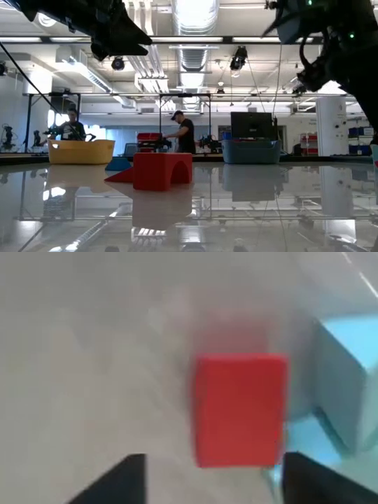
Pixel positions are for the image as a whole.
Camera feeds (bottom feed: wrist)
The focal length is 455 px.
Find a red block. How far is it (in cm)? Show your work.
Location: (238, 410)
Opposite edges: (240, 353), (240, 467)
Size in pixels = 467 - 353 = 114 px
True size ≈ 3.9 cm
Distance = focal length × true size / size in pixels = 455 × 3.9 / 114 = 15.6 cm
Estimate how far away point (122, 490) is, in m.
0.084
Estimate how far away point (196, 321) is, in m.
0.157
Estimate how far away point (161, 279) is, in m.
0.150
